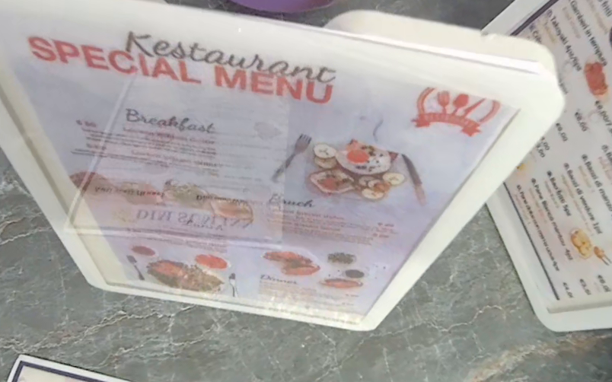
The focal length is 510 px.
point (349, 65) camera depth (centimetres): 13
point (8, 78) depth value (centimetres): 15
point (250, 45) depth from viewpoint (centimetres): 13
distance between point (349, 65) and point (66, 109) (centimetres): 9
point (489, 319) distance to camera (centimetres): 33
